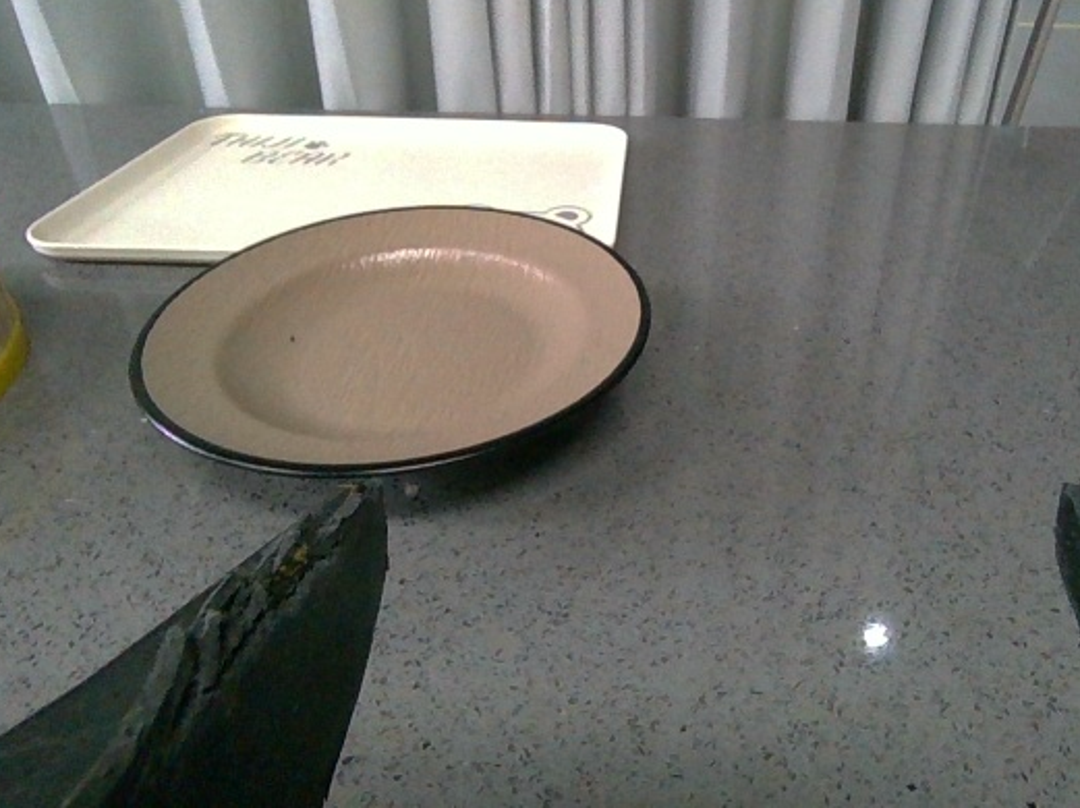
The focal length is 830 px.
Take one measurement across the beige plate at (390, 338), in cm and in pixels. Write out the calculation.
Real span ≈ 21.9 cm
Opposite edges: (129, 374), (647, 309)
Span in the image = sqrt((647 - 129)^2 + (374 - 309)^2) = 522 px
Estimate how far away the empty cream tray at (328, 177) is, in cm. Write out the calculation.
Real span ≈ 39.5 cm
Opposite edges: (75, 195), (624, 170)
Span in the image = sqrt((624 - 75)^2 + (195 - 170)^2) = 550 px
Depth = focal length * real span / span in the image = 830 * 39.5 / 550 = 59.6 cm
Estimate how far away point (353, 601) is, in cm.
9.1
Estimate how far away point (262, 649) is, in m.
0.07
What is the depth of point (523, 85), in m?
0.79
